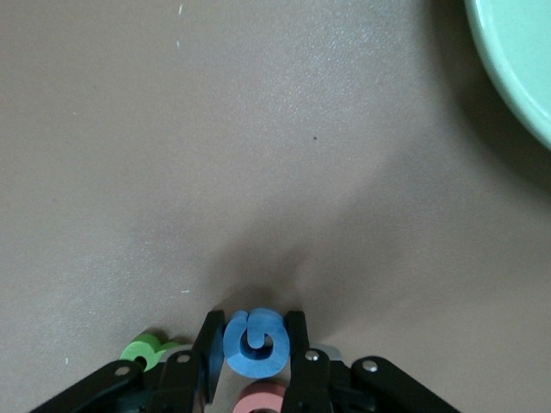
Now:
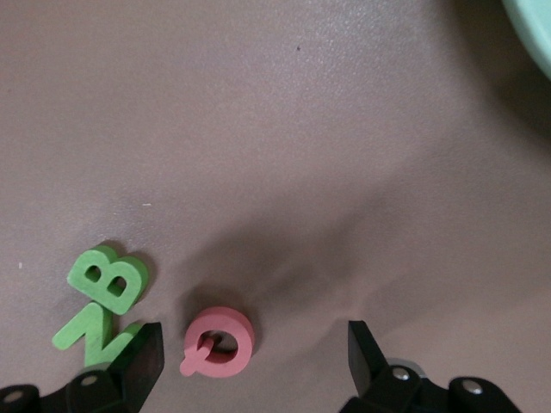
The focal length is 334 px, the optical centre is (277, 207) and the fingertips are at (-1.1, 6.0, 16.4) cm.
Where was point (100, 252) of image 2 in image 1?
[144, 342]
